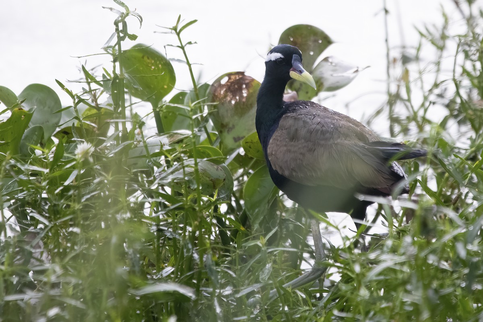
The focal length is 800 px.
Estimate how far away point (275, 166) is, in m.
0.881
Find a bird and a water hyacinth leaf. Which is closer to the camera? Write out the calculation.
Bird: pixel (323, 150), depth ≈ 85.3 cm
Water hyacinth leaf: pixel (233, 108), depth ≈ 94.7 cm
Compare the depths: 85.3 < 94.7
Answer: bird
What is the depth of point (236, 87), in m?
0.953
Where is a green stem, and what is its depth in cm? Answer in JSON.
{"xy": [120, 83], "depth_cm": 72.7}
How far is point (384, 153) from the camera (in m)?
0.824
